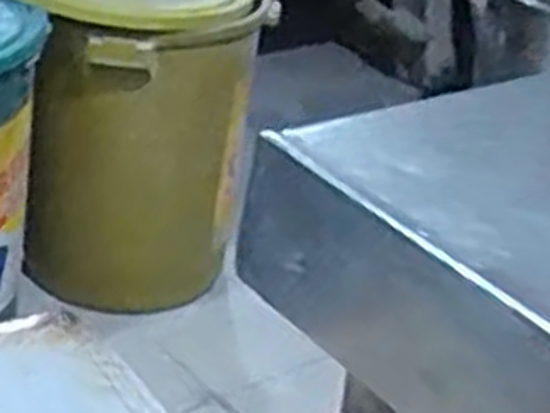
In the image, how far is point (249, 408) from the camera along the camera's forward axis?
66.99 inches

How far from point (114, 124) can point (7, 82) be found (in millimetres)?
213

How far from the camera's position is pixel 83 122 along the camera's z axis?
1718 millimetres

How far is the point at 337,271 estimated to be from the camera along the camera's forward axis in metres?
0.663

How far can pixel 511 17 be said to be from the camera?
1.910 m

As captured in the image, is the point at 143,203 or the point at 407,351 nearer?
the point at 407,351

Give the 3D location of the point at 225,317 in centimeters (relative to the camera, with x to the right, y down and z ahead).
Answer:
(-8.0, 17.6, 181.6)

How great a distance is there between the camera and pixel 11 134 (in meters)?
1.496

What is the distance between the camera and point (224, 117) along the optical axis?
1731 mm

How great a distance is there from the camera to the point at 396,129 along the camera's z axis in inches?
29.49

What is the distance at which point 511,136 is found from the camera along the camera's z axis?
2.491ft

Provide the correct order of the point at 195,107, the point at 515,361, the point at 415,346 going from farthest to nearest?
the point at 195,107
the point at 415,346
the point at 515,361

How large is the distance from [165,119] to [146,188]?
0.120 meters

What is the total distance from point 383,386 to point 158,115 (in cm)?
106.7

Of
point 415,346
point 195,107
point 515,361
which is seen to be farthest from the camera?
point 195,107

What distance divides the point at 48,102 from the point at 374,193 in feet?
3.906

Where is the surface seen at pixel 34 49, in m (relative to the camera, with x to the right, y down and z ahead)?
(-0.333, -0.216, 1.523)

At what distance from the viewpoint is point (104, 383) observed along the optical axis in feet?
2.838

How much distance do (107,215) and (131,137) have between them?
0.620 feet

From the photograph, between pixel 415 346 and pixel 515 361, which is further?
pixel 415 346

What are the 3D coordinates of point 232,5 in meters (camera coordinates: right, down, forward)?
(-0.063, -0.304, 1.689)

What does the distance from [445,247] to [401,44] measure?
1975 mm
